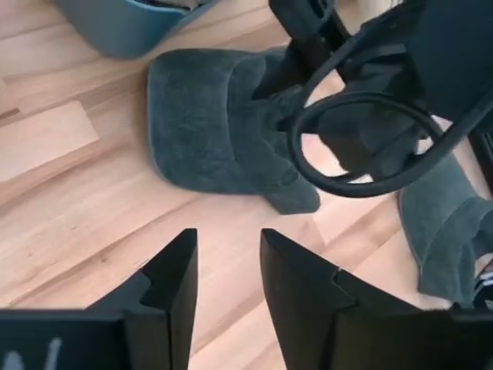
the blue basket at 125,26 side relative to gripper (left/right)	left
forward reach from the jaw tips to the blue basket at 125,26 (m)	0.184
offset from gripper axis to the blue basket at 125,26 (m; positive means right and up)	[-0.068, 0.085]
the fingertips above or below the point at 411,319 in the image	above
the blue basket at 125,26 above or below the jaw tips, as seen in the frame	above
